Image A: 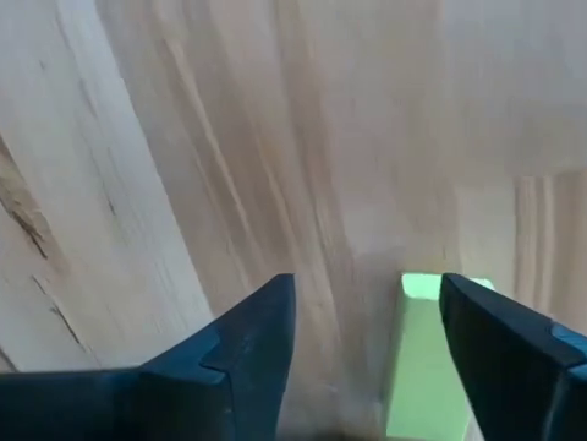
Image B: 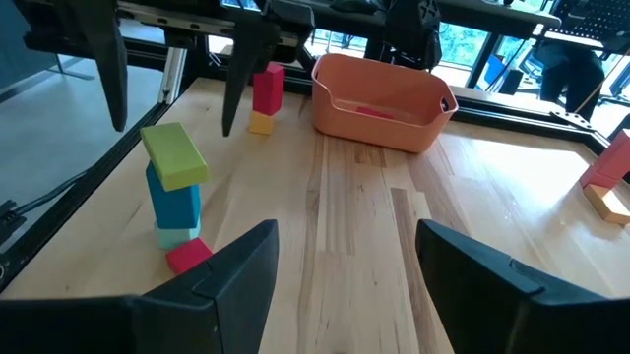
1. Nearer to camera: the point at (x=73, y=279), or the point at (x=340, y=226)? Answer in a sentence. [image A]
Measured from the camera, the closer of the point at (x=73, y=279) and the point at (x=340, y=226) is the point at (x=340, y=226).
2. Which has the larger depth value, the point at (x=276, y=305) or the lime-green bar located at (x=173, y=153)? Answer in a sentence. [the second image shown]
Looking at the point at (x=276, y=305) and the lime-green bar located at (x=173, y=153), the one further back is the point at (x=276, y=305).
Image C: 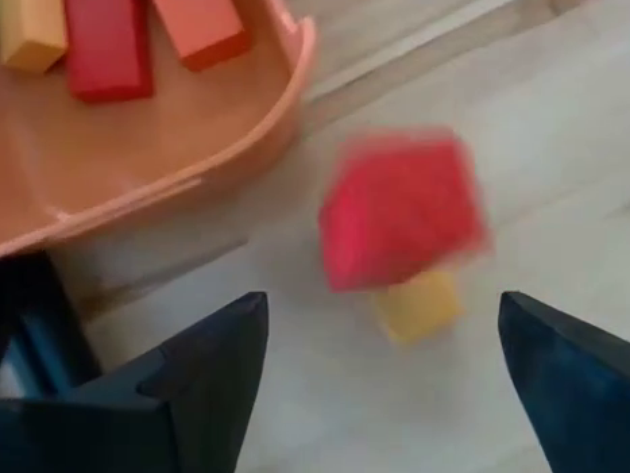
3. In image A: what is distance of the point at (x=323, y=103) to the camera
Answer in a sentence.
The point at (x=323, y=103) has a depth from the camera of 11.2 centimeters.
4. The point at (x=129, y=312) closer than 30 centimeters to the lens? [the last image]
Yes
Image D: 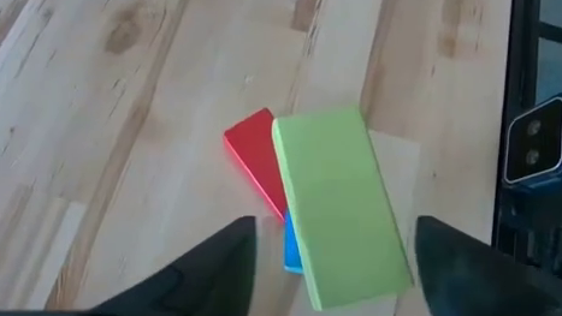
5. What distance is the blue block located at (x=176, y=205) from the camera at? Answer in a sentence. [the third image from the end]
The camera sees the blue block located at (x=176, y=205) at a depth of 24.4 centimeters.
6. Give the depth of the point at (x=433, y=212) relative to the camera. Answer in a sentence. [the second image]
The range from the camera to the point at (x=433, y=212) is 38.0 centimeters.
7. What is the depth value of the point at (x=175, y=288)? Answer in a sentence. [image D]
From the lens, the point at (x=175, y=288) is about 6.5 centimeters away.
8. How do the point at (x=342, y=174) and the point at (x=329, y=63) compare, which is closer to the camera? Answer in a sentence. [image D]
The nearer to the camera, of the point at (x=342, y=174) and the point at (x=329, y=63), is the point at (x=342, y=174).
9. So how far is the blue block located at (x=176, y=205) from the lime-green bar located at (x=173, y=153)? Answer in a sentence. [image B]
Measured point to point, the blue block located at (x=176, y=205) and the lime-green bar located at (x=173, y=153) are 4.5 centimeters apart.
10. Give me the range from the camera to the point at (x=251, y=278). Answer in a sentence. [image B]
The point at (x=251, y=278) is at a depth of 7.7 centimeters.
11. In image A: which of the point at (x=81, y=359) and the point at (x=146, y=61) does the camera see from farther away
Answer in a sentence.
Checking the point at (x=81, y=359) against the point at (x=146, y=61), the farther from the camera turns out to be the point at (x=81, y=359).
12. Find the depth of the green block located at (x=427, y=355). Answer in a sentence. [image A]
From the lens, the green block located at (x=427, y=355) is about 12.7 centimeters away.
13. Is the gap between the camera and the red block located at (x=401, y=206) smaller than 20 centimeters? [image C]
Yes
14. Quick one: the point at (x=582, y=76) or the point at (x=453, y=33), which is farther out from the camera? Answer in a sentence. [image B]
Comparing the point at (x=582, y=76) and the point at (x=453, y=33), the more distant object is the point at (x=453, y=33).
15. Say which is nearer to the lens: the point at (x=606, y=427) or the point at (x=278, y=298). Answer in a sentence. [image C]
Looking at the point at (x=606, y=427) and the point at (x=278, y=298), the camera sits closer to the point at (x=606, y=427).
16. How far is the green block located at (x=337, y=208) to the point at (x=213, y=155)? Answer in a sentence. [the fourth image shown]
distance from the green block located at (x=337, y=208) to the point at (x=213, y=155) is roughly 12.9 centimeters
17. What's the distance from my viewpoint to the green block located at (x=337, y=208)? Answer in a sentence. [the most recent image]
The camera is separated from the green block located at (x=337, y=208) by 11.6 centimeters.
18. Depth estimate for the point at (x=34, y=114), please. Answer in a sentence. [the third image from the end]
The camera sees the point at (x=34, y=114) at a depth of 180.9 centimeters.
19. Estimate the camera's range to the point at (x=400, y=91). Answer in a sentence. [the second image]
The camera is separated from the point at (x=400, y=91) by 53.9 centimeters.
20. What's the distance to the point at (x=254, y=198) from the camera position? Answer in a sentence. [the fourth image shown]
The depth at the point at (x=254, y=198) is 22.4 centimeters.
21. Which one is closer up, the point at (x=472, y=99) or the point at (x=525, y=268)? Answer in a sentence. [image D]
Between the point at (x=472, y=99) and the point at (x=525, y=268), the one closer to the camera is the point at (x=525, y=268).
